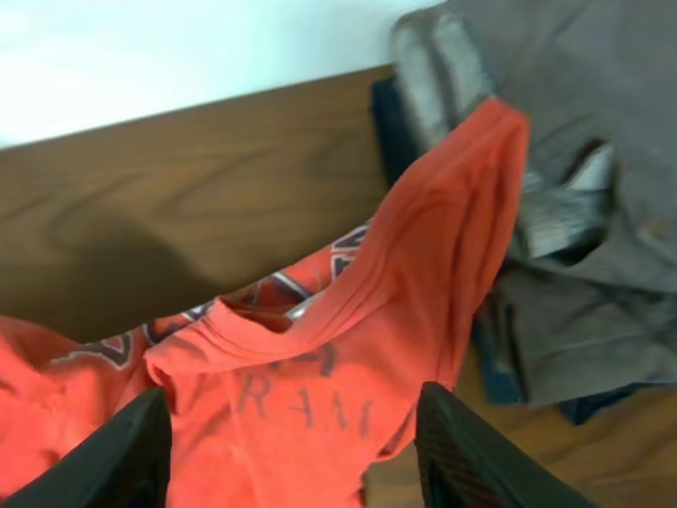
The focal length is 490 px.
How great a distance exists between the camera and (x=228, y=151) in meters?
0.43

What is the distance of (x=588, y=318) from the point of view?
251 mm

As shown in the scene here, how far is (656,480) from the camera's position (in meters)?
0.31

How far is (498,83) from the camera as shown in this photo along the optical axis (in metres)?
0.30

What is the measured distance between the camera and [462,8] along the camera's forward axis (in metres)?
0.29

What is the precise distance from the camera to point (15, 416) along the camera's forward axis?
0.21m

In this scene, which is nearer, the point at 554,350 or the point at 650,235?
the point at 554,350

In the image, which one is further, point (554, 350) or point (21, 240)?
point (21, 240)

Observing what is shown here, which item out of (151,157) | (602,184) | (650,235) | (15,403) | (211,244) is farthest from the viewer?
(151,157)

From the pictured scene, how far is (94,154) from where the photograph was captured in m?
0.44

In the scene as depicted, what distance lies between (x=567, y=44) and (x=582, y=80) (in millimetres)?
23

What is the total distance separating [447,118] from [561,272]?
0.12 meters

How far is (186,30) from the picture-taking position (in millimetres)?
371

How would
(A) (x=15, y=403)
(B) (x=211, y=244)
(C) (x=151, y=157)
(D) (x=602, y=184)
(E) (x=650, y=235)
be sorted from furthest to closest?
(C) (x=151, y=157)
(B) (x=211, y=244)
(D) (x=602, y=184)
(E) (x=650, y=235)
(A) (x=15, y=403)

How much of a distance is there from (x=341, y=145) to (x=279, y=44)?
99mm

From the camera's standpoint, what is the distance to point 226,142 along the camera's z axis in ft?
1.41

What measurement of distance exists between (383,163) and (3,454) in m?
0.32

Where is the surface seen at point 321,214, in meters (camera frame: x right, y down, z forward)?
(-0.014, -0.032, 0.396)

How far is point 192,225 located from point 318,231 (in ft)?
0.35

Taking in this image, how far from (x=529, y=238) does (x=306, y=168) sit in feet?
0.65

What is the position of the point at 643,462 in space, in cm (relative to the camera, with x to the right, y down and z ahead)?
(18.3, 12.6, 31.6)

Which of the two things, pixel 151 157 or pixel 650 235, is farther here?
pixel 151 157

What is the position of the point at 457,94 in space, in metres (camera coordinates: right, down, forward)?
(0.071, -0.097, 0.303)
